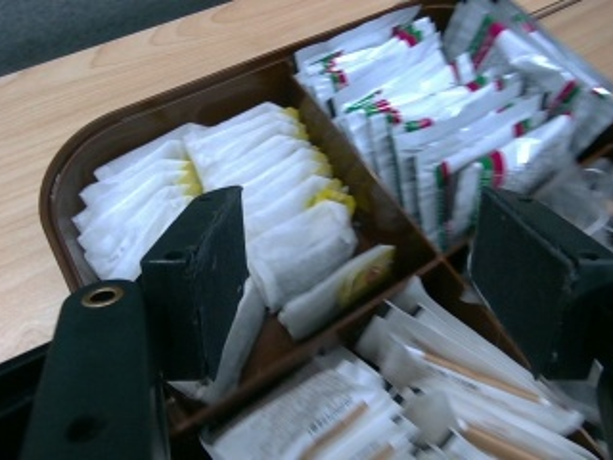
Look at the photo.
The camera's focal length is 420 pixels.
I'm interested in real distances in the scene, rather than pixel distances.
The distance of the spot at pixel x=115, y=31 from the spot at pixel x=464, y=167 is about 1.358 meters.
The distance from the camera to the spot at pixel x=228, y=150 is 0.201 meters.
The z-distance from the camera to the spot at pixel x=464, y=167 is 0.192 meters.
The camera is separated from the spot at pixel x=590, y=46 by 0.316 meters.
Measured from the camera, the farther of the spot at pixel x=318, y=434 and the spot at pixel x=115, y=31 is the spot at pixel x=115, y=31.
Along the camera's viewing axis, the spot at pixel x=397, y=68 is 0.213 meters out.
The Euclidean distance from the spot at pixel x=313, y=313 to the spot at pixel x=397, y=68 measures 0.132 meters.
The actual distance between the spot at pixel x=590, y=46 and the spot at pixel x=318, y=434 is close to 0.357 meters.
